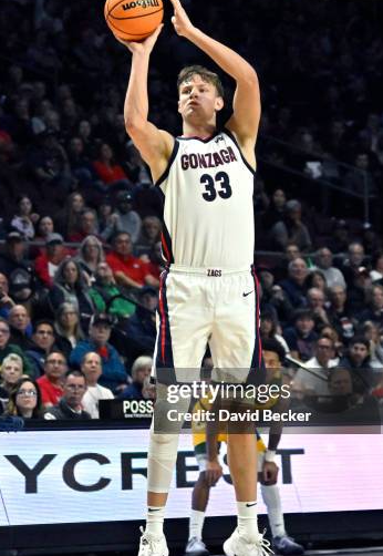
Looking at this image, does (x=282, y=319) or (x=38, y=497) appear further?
(x=282, y=319)

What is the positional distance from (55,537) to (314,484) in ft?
7.66

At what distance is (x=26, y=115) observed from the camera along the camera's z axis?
17.1m

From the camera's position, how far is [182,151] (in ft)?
23.6

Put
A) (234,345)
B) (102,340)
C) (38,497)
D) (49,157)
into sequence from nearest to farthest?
(234,345)
(38,497)
(102,340)
(49,157)

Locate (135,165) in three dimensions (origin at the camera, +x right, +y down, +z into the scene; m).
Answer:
(-0.76, -1.52, 17.78)

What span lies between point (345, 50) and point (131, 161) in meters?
6.17

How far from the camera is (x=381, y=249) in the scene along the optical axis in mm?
18381

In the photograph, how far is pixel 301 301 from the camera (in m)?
16.3

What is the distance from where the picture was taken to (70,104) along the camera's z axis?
17824 mm

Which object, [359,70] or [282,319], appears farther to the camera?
[359,70]

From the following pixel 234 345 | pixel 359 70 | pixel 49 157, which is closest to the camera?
pixel 234 345

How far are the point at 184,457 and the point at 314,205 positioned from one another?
9287 millimetres

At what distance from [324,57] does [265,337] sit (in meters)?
9.45

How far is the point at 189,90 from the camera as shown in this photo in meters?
7.23

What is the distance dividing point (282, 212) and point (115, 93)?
2905 mm

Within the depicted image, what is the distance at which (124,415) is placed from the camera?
11.0 meters

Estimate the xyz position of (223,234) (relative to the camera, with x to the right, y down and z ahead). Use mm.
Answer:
(171, -237, 7118)

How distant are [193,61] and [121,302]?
264 inches

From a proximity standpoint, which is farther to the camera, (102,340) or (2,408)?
(102,340)

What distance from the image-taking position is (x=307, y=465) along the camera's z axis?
1136 cm

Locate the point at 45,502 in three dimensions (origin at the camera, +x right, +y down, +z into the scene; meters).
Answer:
(-1.16, 1.78, 10.45)

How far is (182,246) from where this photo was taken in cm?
712
